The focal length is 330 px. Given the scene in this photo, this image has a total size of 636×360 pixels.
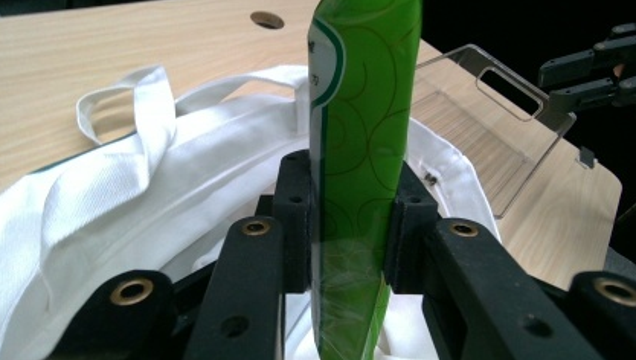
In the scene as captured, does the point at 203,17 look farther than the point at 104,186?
Yes

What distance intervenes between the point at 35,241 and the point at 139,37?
323mm

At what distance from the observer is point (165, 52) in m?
0.370

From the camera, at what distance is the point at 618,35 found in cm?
28.4

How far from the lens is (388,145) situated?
0.251 ft

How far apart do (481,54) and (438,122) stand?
0.343ft

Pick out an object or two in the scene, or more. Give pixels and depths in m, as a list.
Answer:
- packet (362, 150): 0.077 m
- bag (110, 186): 0.143 m

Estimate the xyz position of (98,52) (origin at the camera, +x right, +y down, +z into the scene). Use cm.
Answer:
(-22.6, -13.1, 33.9)

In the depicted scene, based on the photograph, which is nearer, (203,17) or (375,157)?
(375,157)

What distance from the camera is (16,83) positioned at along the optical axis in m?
0.287

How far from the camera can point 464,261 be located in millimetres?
65

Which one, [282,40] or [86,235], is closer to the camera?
[86,235]

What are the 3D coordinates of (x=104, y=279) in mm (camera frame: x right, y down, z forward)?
(-104, 49, 161)

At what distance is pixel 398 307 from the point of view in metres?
0.236

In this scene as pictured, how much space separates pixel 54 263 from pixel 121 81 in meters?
0.200

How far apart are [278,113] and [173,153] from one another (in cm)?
7.3

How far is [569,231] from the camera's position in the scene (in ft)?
1.238

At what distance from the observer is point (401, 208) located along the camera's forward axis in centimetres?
8.2
